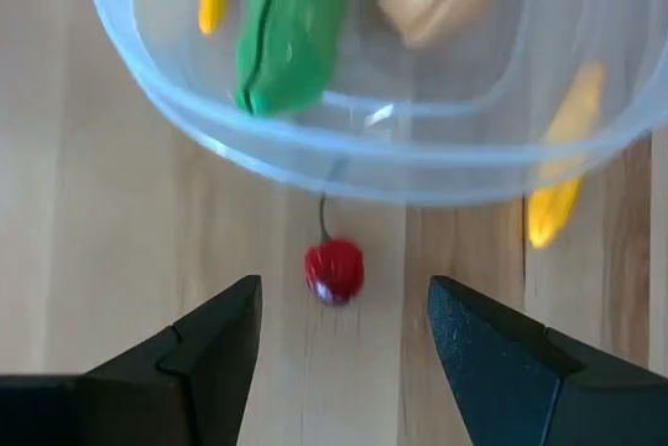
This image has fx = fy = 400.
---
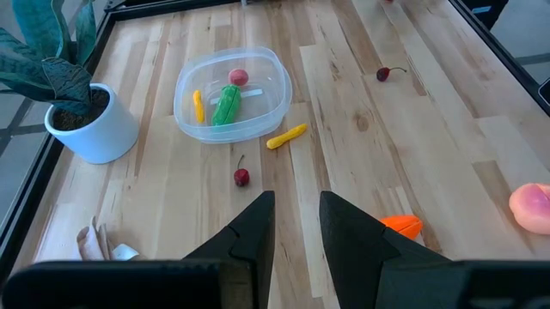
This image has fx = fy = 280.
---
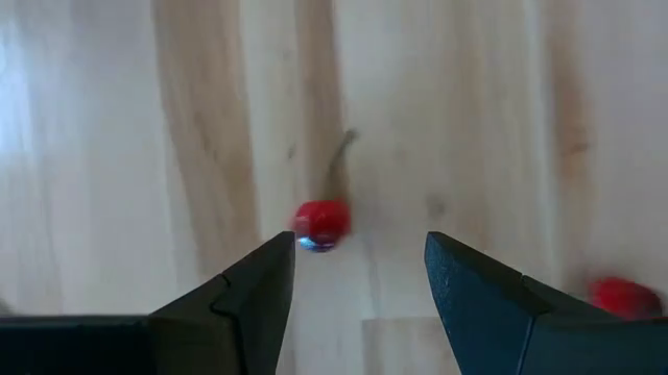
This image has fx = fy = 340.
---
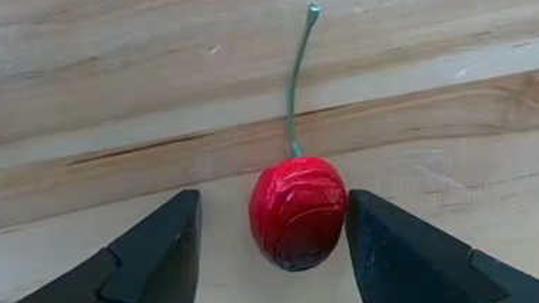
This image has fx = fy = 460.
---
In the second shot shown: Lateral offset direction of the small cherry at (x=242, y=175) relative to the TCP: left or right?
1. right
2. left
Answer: 2
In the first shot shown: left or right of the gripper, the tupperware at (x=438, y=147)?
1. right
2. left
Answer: 1
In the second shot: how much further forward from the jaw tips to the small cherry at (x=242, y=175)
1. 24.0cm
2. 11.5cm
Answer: 1
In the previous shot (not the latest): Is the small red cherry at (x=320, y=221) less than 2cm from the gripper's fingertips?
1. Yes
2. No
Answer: 2
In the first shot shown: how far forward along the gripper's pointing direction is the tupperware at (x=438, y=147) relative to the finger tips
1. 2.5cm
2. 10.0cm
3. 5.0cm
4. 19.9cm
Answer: 3
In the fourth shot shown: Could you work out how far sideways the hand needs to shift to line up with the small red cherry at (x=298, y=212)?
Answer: 0.2cm to the right
